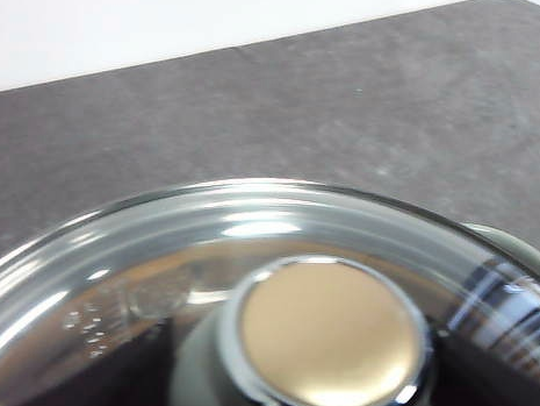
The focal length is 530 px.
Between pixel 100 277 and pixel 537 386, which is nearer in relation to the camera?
pixel 537 386

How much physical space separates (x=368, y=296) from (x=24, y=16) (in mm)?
506

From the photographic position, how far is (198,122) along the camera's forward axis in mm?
519

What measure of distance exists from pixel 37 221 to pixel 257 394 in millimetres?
345

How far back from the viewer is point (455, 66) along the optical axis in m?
0.66

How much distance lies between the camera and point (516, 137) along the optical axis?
0.54 meters

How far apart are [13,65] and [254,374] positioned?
522mm

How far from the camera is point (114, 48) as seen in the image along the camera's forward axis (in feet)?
1.90

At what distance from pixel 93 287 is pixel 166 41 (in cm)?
45.5

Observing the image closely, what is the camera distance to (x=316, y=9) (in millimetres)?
695

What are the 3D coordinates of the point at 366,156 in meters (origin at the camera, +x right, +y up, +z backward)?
(0.091, 0.044, -0.497)

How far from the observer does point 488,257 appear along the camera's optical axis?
0.706 feet

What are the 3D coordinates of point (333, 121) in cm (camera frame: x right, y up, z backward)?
(6.5, 8.3, -54.0)

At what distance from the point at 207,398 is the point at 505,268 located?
148 millimetres

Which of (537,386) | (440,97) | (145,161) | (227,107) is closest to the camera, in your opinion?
(537,386)

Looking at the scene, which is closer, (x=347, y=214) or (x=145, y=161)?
(x=347, y=214)

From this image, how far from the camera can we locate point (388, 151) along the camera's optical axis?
0.51 metres

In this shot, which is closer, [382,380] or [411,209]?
[382,380]

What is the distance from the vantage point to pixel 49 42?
1.770ft

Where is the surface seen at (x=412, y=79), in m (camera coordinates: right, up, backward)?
(0.168, 0.145, -0.623)

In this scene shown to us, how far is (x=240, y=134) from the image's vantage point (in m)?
0.51

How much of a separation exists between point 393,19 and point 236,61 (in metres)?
0.28

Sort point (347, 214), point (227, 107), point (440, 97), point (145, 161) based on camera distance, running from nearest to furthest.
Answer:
1. point (347, 214)
2. point (145, 161)
3. point (227, 107)
4. point (440, 97)
